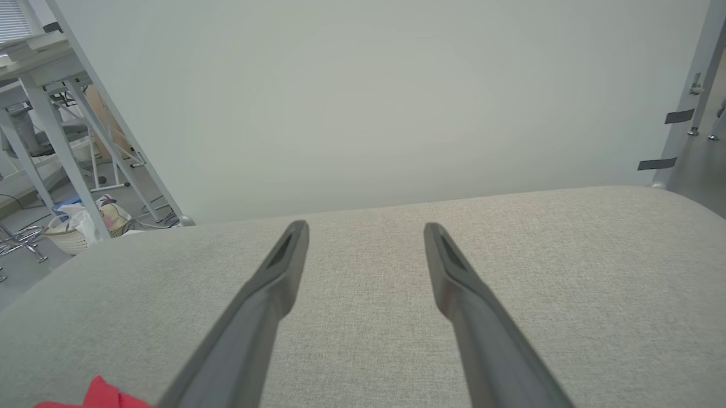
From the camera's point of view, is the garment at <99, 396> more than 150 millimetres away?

yes

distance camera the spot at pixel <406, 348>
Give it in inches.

The camera is 10.0 inches from the spot at pixel <406, 348>.

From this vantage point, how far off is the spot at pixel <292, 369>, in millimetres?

The camera is 257 millimetres from the spot at pixel <292, 369>.

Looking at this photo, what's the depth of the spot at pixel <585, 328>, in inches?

It's about 9.5 inches away.

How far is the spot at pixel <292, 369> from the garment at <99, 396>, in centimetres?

Around 18.4 centimetres, point to point.

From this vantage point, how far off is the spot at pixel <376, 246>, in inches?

About 15.0 inches.

